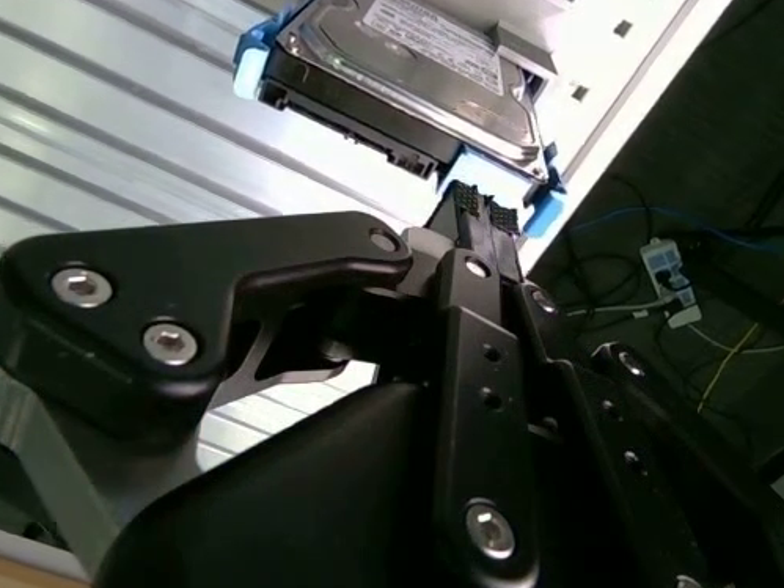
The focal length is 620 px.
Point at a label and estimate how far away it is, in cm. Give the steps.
Pixel: (396, 18)
Endpoints: (373, 4), (499, 71)
Apparent span = sqrt((499 - 373)^2 + (71 - 4)^2) = 143 px
Actual span: about 6.1 cm
Distance = focal length * actual span / apparent span = 620 * 6.1 / 143 = 26.4 cm
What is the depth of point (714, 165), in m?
1.23
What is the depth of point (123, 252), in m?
0.08
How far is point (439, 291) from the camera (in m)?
0.11
